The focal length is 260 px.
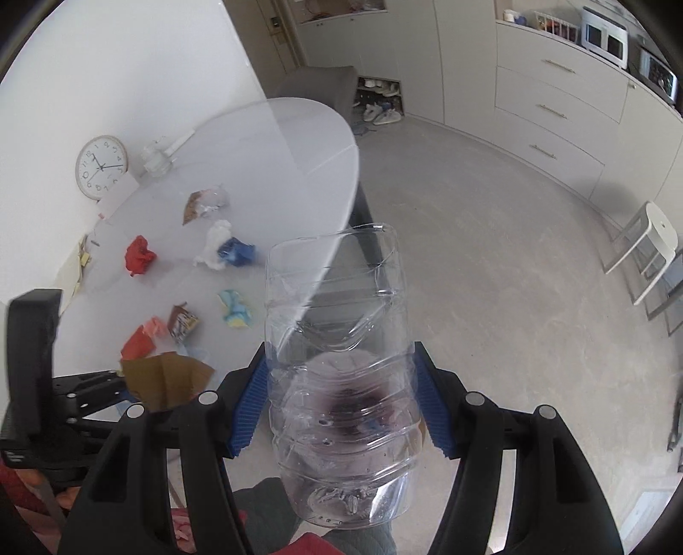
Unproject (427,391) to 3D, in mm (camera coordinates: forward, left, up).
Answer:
(90, -33, -42)

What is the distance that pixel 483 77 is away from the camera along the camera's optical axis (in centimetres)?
106.3

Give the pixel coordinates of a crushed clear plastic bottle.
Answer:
[342,384]

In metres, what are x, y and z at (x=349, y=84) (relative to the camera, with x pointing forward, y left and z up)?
(0.541, -0.024, 0.508)

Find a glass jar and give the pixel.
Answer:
(156, 159)

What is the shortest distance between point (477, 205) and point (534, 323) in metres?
0.693

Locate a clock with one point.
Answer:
(101,167)

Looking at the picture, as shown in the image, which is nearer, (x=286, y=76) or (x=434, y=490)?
(x=434, y=490)

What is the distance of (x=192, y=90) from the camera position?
71.5 centimetres

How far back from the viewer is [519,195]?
3.983ft

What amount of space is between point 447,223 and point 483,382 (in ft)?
2.545

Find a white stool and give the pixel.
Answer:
(661, 226)

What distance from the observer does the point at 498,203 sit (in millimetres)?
1219

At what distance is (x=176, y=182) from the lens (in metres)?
0.608

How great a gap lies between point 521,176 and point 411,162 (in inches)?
28.78

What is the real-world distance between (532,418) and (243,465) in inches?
43.46

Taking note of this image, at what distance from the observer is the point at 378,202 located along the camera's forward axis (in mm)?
1392

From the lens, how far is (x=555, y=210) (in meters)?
1.108

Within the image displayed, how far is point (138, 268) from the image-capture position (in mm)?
419

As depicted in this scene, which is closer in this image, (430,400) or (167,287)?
(430,400)

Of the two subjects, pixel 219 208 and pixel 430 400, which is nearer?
pixel 430 400
